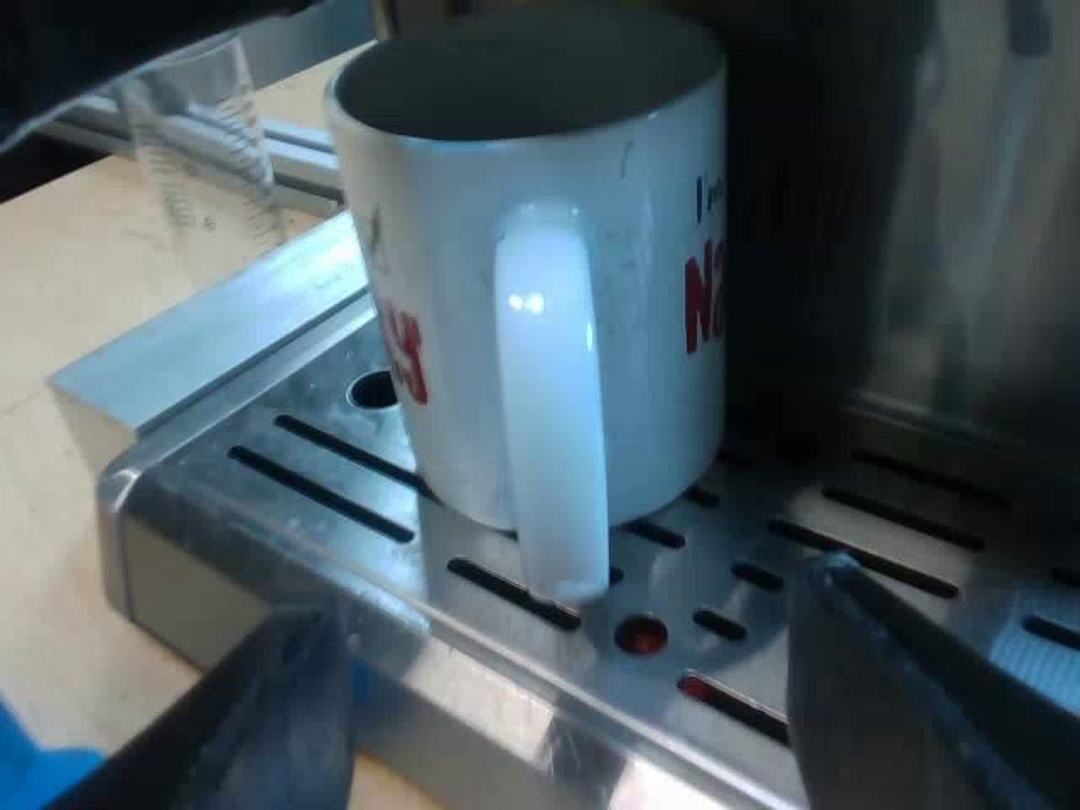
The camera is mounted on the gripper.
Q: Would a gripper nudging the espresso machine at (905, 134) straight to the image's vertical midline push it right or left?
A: left
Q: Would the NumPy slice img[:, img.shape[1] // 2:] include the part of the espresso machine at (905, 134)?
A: yes
